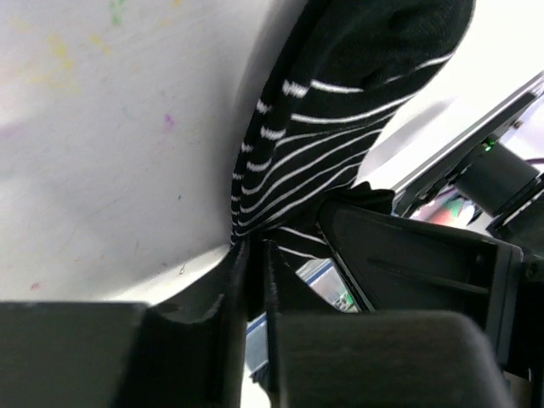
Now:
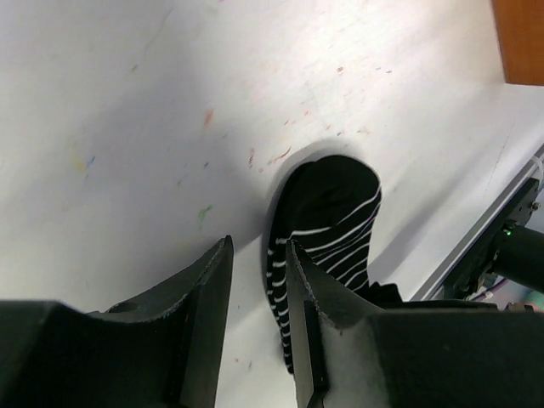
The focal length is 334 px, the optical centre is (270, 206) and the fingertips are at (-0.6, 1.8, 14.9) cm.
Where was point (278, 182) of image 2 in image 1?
out of view
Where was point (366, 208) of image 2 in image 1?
[426, 72]
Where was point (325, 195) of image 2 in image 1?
[396, 19]
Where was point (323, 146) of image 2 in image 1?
out of view
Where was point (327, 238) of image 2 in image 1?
[349, 108]
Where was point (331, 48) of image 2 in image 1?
out of view
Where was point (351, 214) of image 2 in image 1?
[404, 75]
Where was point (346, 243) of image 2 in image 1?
[363, 123]
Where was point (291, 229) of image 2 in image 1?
[313, 72]
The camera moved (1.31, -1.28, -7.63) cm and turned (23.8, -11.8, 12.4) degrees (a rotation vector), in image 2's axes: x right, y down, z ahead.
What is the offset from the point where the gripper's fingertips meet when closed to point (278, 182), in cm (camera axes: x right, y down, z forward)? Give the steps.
Match in image 1: out of view, so can't triangulate
Estimated depth ~ 15.8 cm
Right of the camera = (x - centre x) * depth / focal length = (278 - 270) * 15.8 / 334 = 0.4 cm
Down from the camera = (y - centre y) * depth / focal length = (182 - 206) * 15.8 / 334 = -1.1 cm
From the fingertips = (right, down, depth) - fingertips = (0.4, -1.1, 15.8) - (-0.6, 1.8, 14.9) = (1.0, -2.9, 0.9) cm
Between the fingers? no
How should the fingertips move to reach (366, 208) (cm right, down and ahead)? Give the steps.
Match in image 1: (426, 72)
Lens distortion: small
Corrected for the turn = (426, 72) rotated by (-23.8, 11.8, -12.4) degrees = (479, 173)
Parallax in x = 479 - 366 = 113 px
Pixels from centre = 479 - 270 = 209 px
Depth = (focal length * move right - pixels from centre * move ahead) / parallax = (334 * 1.31 - 209 * (-7.63)) / 113 = (437.54 - (-1594.67)) / 113 = 2032.21 / 113 = 18.0 cm
Right of the camera = (x - centre x) * depth / focal length = (366 - 270) * 18.0 / 334 = 5.2 cm
Down from the camera = (y - centre y) * depth / focal length = (208 - 206) * 18.0 / 334 = 0.1 cm
From the fingertips = (right, down, depth) - fingertips = (5.2, 0.1, 18.0) - (-0.6, 1.8, 14.9) = (5.8, -1.7, 3.1) cm
Between the fingers? no
